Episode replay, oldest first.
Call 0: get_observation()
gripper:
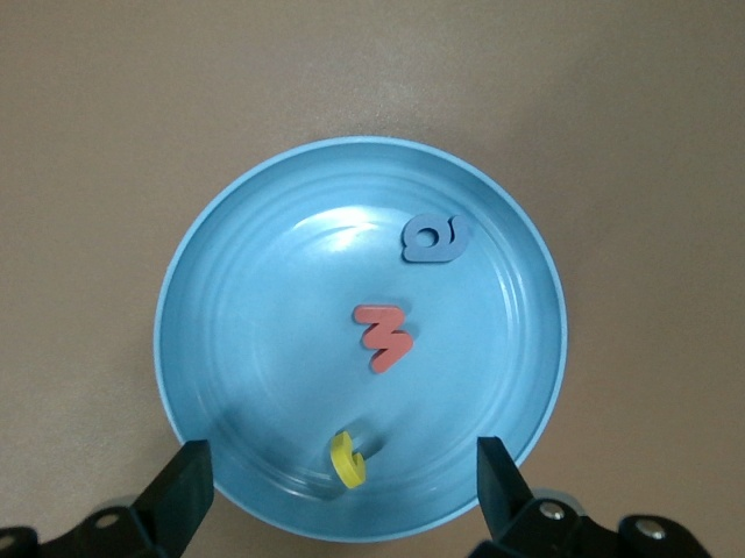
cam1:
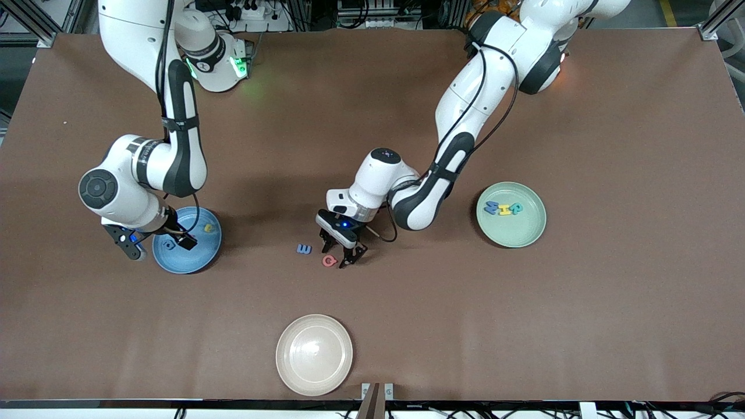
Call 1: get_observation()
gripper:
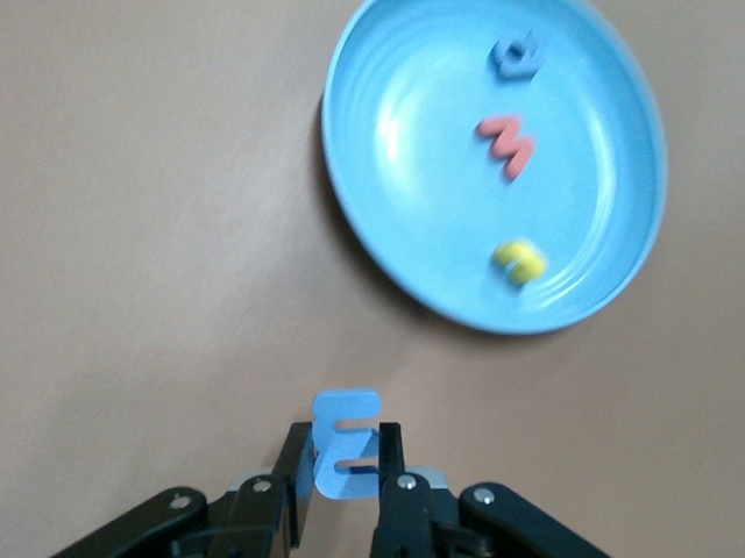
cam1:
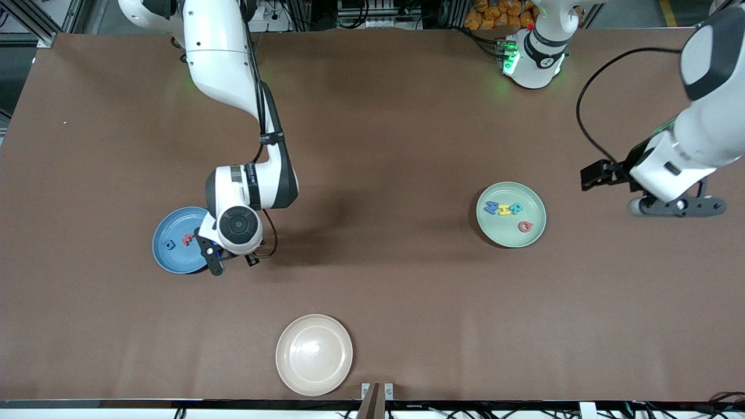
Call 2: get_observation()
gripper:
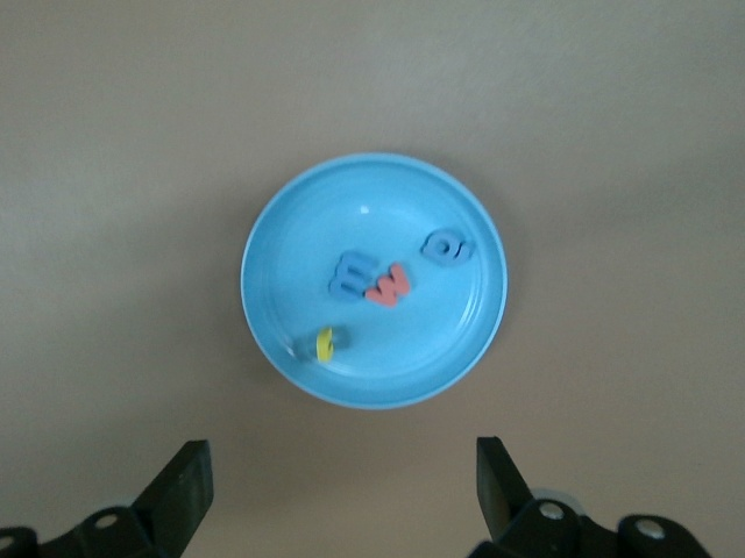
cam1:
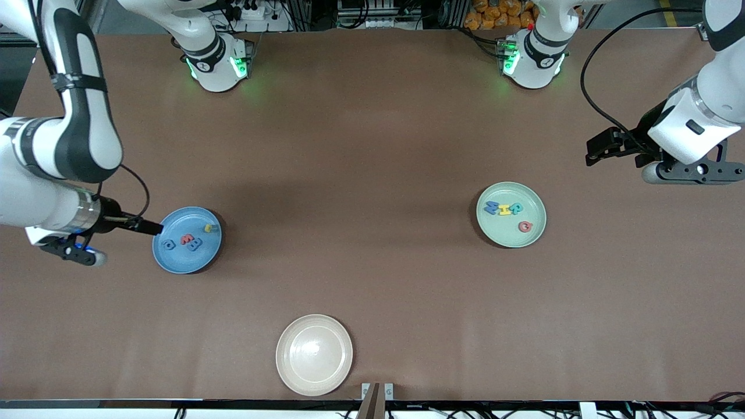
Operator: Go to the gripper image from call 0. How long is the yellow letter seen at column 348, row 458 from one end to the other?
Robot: Physically, the yellow letter seen at column 348, row 458 is about 27 millimeters in length.
